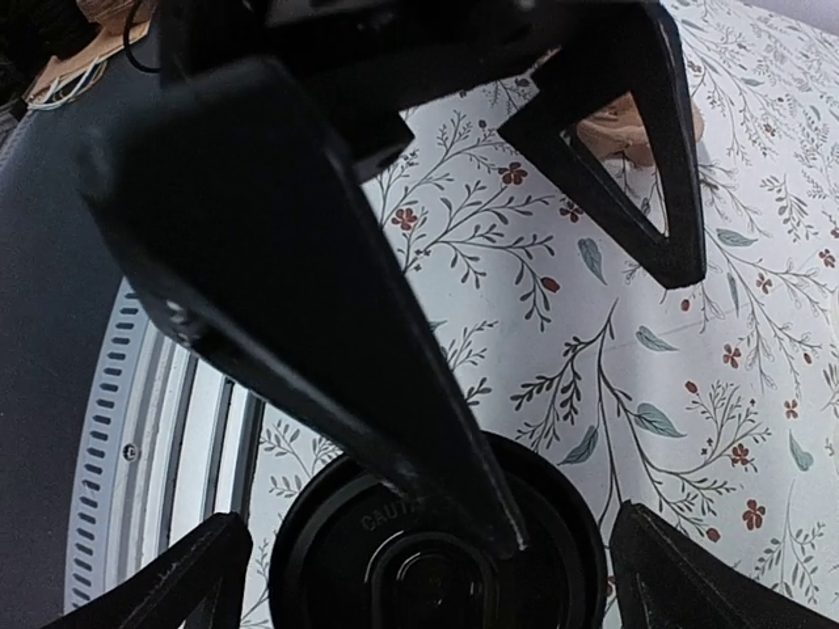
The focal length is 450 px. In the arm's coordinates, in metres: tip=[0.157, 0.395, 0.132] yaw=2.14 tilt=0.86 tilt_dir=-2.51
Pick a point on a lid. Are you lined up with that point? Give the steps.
Lid: at (393, 562)
Spot straight below the gripper: (429, 537)
Gap right in the picture ≈ -0.009 m
Gap up in the picture ≈ -0.007 m
Picture right, in the arm's axes = (cos(yaw), sin(yaw)) = (cos(2.14), sin(2.14)) = (-0.539, 0.842)
Picture up, in the arm's axes = (-sin(yaw), cos(yaw)) = (-0.842, -0.539)
Move = gap right · picture right + gap up · picture up = -0.009 · (-0.539, 0.842) + (-0.007) · (-0.842, -0.539) = (0.011, -0.004) m
New position = tip + move = (0.157, 0.395) + (0.011, -0.004) = (0.168, 0.391) m
Distance to move = √(0.011² + (-0.004)²) = 0.012 m
Lined up (within 0.02 m)? 0.012 < 0.02, so yes
